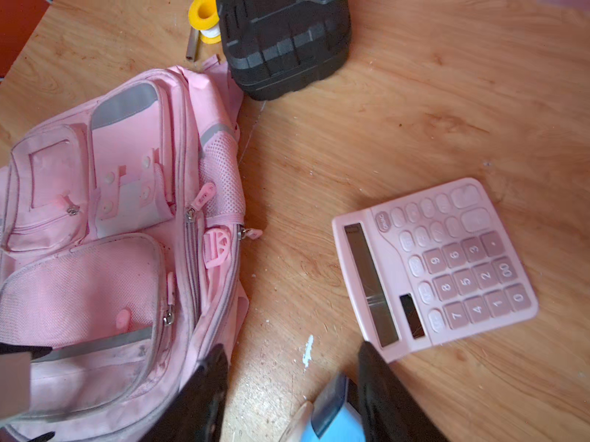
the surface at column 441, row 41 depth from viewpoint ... 0.272 m
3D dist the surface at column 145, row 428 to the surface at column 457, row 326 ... 0.280 m
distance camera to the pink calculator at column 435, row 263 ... 0.221 m
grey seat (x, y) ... not in frame
